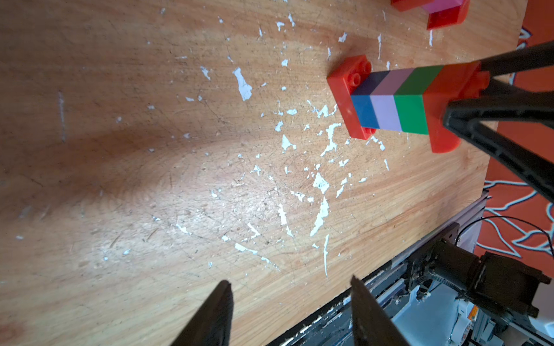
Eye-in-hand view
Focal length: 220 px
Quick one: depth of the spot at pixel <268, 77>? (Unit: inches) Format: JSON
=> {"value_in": 6.1}
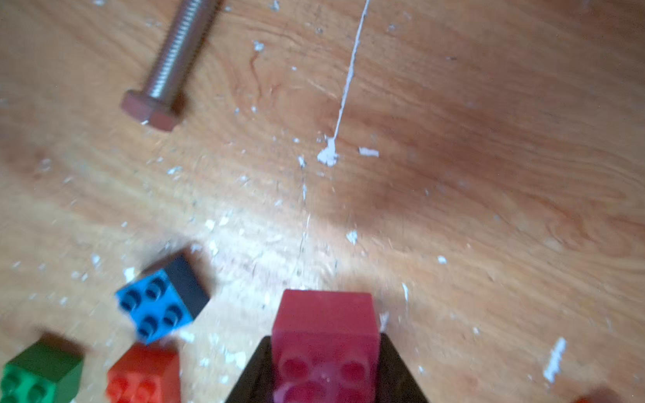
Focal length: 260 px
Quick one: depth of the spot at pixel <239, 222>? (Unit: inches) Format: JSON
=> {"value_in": 5.8}
